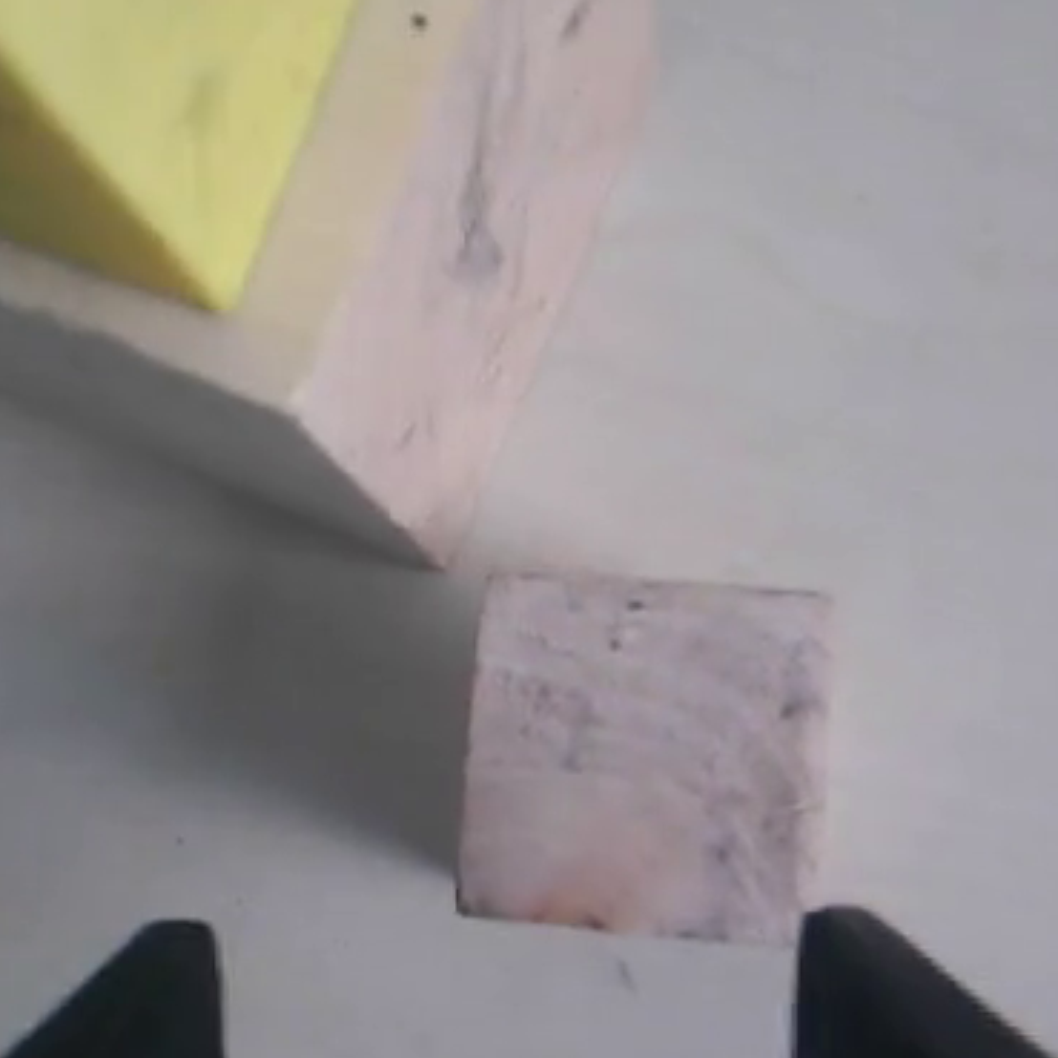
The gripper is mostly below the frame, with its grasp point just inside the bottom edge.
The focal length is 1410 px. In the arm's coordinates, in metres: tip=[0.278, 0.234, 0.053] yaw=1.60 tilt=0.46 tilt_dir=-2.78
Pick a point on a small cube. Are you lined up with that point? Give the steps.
Small cube: at (646, 758)
Going straight down, the gripper lands at: (548, 959)
Offset right in the image: about 0.010 m
Offset up in the image: about 0.023 m
Image right, in the arm's axes = (cos(yaw), sin(yaw)) = (cos(1.60), sin(1.60)) = (-0.029, 1.000)
Image up, in the arm's axes = (-sin(yaw), cos(yaw)) = (-1.000, -0.029)
Move = offset right * image right + offset up * image up = 0.010 * (-0.029, 1.000) + 0.023 * (-1.000, -0.029) = (-0.023, 0.009) m
New position = tip + move = (0.278, 0.234) + (-0.023, 0.009) = (0.255, 0.243) m
Distance to move = sqrt((-0.023)^2 + 0.009^2) = 0.025 m
Lined up (within 0.02 m)? 0.025 >= 0.02, so no
